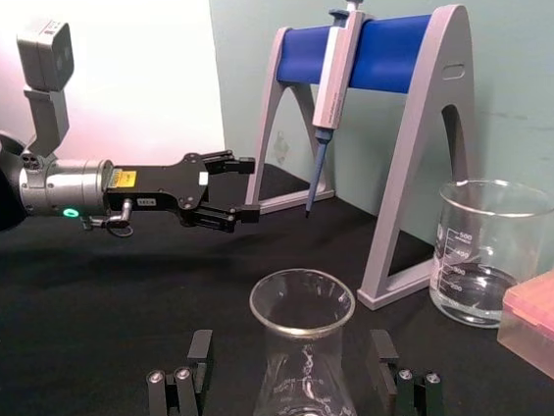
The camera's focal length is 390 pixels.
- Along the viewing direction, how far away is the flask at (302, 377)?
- That's 15.8 cm.
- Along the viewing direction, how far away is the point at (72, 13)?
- That's 89.4 cm.
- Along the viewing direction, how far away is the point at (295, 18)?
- That's 67.9 cm.
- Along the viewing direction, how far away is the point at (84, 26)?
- That's 91.2 cm.
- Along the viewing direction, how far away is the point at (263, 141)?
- That's 58.6 cm.
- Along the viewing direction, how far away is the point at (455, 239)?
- That's 34.2 cm.
